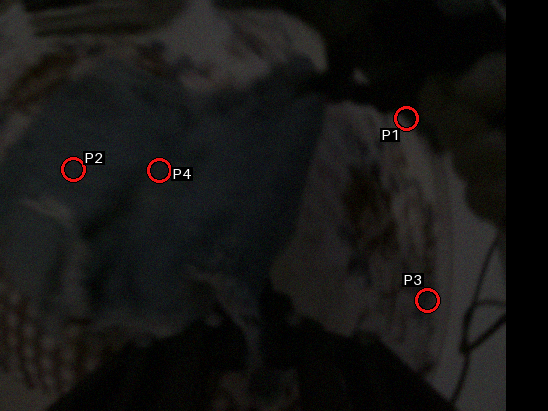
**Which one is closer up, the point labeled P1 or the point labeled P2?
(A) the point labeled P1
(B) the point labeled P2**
B

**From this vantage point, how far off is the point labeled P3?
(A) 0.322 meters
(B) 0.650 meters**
A

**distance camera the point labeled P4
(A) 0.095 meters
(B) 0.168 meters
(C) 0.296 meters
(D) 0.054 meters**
C

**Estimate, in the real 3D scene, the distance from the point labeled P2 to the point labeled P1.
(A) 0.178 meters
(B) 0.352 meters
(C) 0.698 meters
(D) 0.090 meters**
C

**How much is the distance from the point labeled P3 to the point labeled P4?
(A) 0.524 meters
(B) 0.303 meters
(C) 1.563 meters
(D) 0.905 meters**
A

